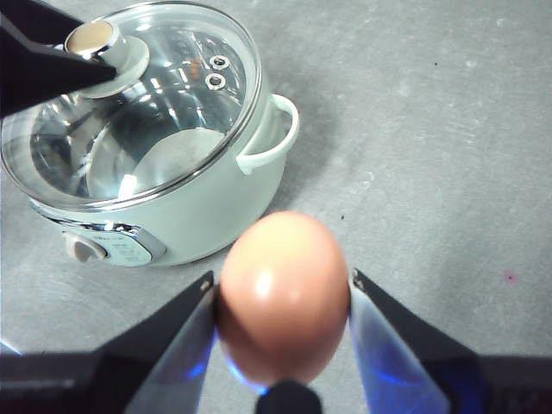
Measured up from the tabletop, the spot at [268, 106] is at 116 mm.
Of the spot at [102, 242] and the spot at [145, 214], the spot at [102, 242] is lower.
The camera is 361 mm above the tabletop.
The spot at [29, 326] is 0 mm above the tabletop.
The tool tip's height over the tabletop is 233 mm.
